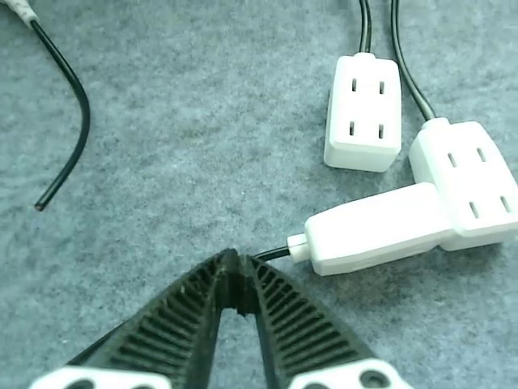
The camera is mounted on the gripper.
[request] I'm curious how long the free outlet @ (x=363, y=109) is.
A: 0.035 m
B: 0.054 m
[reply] B: 0.054 m
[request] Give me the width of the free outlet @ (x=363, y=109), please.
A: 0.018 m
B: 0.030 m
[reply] B: 0.030 m
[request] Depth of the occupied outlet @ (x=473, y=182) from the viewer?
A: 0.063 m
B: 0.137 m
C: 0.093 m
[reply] B: 0.137 m
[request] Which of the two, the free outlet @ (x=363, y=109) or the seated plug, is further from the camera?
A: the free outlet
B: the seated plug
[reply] A: the free outlet
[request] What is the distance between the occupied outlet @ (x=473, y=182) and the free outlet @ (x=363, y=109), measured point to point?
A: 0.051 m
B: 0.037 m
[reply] A: 0.051 m
